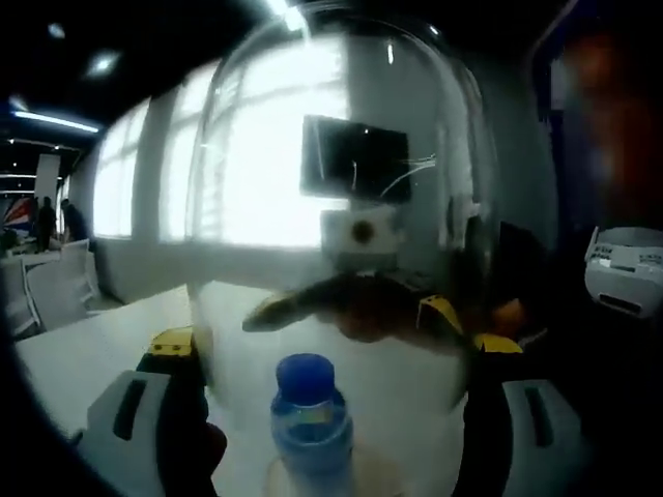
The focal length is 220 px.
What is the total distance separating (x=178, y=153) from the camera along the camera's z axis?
1.51 meters

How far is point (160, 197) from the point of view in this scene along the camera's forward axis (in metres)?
1.56

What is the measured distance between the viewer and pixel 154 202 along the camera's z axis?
1.57 meters

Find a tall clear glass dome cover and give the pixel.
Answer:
(342,186)

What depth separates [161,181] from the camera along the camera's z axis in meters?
1.55

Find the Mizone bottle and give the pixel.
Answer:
(311, 430)

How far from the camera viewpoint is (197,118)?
1468 millimetres

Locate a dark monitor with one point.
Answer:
(352, 161)

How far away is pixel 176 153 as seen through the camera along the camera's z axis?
1.51 meters

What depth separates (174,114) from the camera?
4.881 ft

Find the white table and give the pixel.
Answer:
(93, 352)
